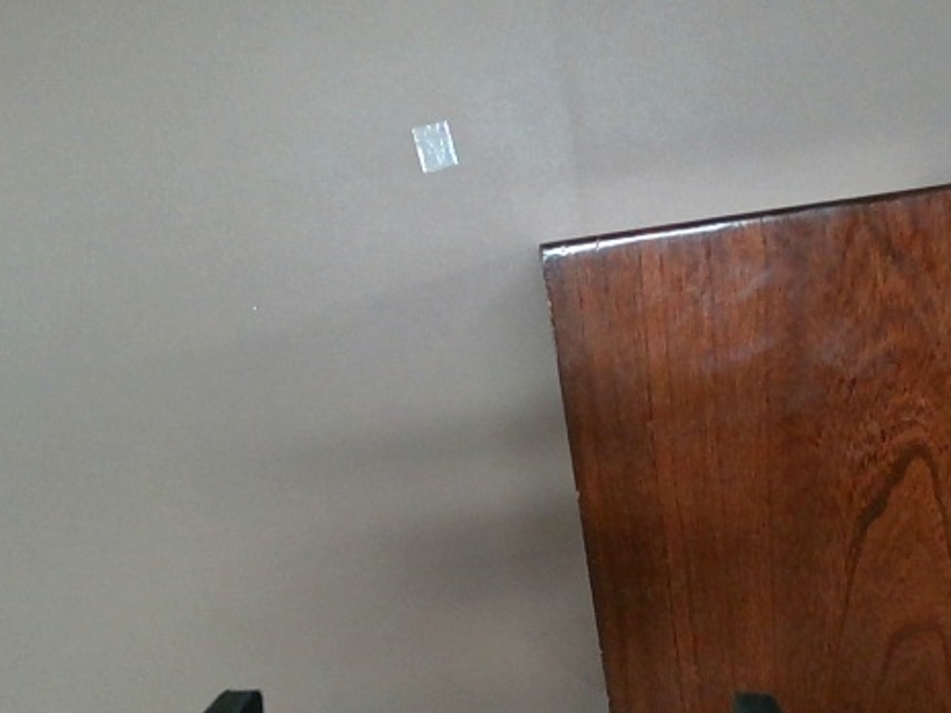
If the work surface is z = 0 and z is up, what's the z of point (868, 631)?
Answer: Its height is 209 millimeters.
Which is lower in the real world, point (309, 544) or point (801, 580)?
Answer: Point (309, 544) is lower.
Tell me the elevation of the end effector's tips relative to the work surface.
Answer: The drop is 406 millimeters.
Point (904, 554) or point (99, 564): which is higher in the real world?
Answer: It's point (904, 554).
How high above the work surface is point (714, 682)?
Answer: It's 210 millimeters up.
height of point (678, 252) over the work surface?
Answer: It's 209 millimeters up.
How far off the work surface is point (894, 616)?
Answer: It's 209 millimeters up.
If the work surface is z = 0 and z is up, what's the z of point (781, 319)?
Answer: Its height is 209 millimeters.
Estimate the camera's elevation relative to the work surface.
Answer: It's 555 millimeters up.
